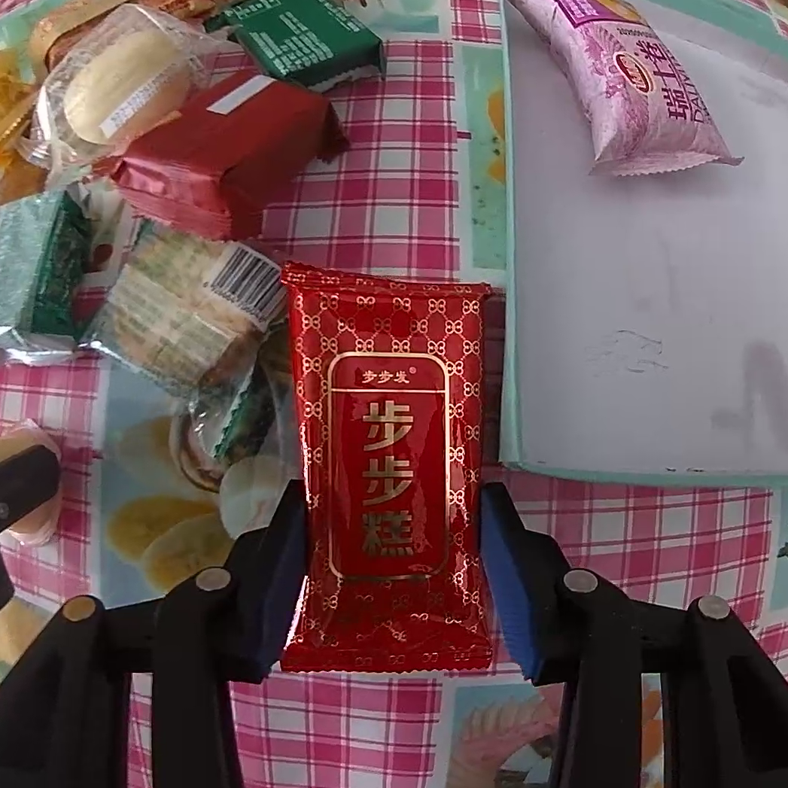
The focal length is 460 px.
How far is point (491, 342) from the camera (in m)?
0.13
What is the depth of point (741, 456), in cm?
12.2
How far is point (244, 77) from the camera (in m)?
0.13
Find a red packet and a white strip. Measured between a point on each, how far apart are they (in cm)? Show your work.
Red packet: pixel (388, 358), depth ≈ 11.6 cm
White strip: pixel (259, 83), depth ≈ 12.8 cm
Difference in the image plane ≈ 10.2 cm
Depth difference = 12.8 - 11.6 = 1.2 cm
Straight-line distance = √(difference in the image plane² + depth difference²) = √(10.2² + 1.2²) = 10.3 cm
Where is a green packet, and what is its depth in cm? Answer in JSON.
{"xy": [305, 39], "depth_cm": 13.4}
